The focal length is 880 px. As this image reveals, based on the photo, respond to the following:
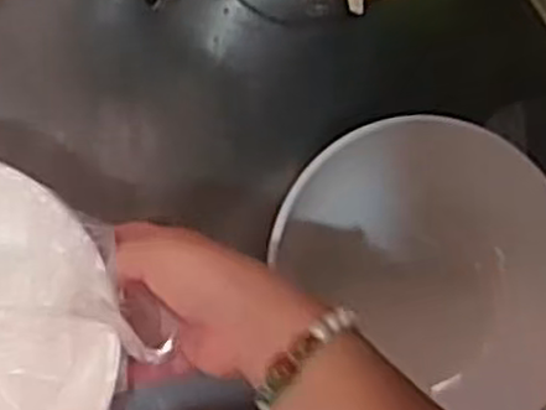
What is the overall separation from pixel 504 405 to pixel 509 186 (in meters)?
0.131

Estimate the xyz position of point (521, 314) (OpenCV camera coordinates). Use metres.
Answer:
(0.146, 0.066, 0.547)

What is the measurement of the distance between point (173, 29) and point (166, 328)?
217 millimetres

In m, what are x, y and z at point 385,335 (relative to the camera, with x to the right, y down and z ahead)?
(0.070, 0.083, 0.572)

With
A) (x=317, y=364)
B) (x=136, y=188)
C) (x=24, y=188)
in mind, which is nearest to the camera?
(x=317, y=364)

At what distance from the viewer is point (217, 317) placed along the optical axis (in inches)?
16.73

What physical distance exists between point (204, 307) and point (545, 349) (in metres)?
0.221

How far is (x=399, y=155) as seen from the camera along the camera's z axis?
57.8 centimetres

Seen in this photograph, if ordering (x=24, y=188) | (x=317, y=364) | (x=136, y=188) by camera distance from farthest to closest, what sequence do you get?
1. (x=136, y=188)
2. (x=24, y=188)
3. (x=317, y=364)

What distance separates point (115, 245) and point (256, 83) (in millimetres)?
183

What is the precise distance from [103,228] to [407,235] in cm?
21.2

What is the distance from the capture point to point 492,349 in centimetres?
54.9

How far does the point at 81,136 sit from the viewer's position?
54.4cm

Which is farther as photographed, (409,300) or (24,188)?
(409,300)

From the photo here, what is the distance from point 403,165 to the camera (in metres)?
0.579

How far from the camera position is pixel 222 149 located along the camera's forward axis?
58.1cm

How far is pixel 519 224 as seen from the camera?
1.820ft

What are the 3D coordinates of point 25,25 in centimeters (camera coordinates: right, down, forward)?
(-15.4, -11.1, 54.7)

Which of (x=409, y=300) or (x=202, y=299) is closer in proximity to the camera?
(x=202, y=299)

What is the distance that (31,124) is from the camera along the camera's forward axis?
53.5 centimetres

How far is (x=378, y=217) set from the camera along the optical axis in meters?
0.583

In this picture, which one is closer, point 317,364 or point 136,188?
point 317,364

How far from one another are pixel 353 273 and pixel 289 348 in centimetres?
18.0
